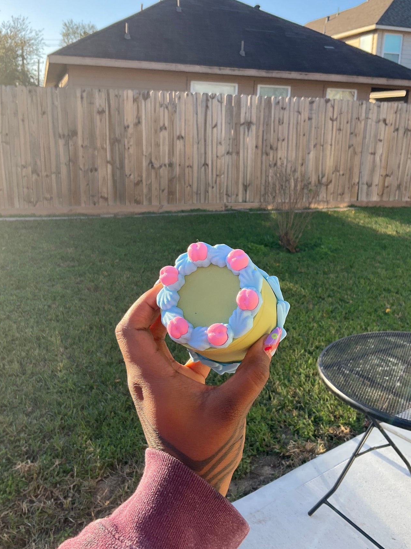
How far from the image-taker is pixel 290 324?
3.75 m

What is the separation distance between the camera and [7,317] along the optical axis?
3843mm

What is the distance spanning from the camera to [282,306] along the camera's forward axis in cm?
121

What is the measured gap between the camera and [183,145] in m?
8.51

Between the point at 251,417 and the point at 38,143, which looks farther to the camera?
the point at 38,143

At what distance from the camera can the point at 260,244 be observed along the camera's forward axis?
6.32 m

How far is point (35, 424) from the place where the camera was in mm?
2498

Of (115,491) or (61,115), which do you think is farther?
(61,115)

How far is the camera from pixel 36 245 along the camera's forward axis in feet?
19.7

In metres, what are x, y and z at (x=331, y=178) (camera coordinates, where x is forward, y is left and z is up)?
(9.66, -2.75, 2.10)

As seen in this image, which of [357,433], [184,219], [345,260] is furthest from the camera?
[184,219]

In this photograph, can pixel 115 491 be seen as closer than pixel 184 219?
Yes

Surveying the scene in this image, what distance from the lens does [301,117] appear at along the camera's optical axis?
915 cm

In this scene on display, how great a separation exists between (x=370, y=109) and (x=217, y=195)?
391 centimetres

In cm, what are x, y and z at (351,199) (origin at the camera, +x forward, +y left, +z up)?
(994, -328, 169)

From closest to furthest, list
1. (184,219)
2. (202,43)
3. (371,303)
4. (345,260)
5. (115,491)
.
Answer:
1. (115,491)
2. (371,303)
3. (345,260)
4. (184,219)
5. (202,43)

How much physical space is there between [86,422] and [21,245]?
4.09 metres

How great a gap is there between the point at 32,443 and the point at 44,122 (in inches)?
271

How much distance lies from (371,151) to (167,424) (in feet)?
33.2

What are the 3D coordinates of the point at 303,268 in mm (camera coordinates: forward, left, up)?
(5285, -1171, 74)

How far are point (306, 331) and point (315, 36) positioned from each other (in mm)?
13954

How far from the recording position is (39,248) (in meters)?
5.88

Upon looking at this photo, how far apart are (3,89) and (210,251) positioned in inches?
316
